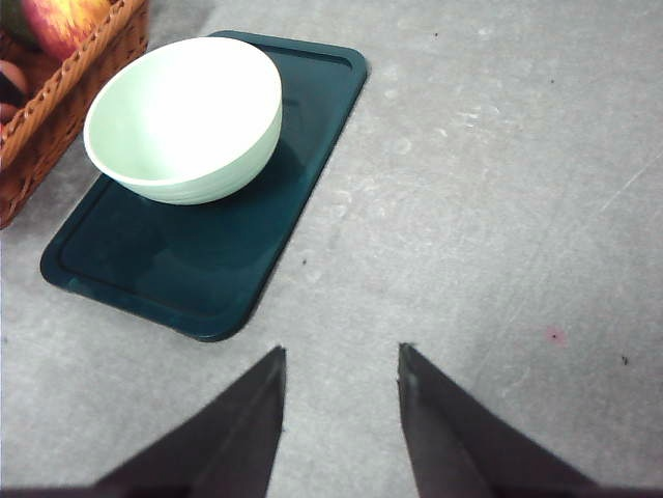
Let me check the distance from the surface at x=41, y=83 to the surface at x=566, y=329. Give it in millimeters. 477
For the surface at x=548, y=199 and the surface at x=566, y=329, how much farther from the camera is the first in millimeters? 43
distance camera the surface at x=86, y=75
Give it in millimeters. 374
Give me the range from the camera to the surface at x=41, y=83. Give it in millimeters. 431
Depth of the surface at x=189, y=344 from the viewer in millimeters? 295
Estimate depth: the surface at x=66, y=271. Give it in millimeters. 326
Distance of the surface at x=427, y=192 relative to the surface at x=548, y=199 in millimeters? 79
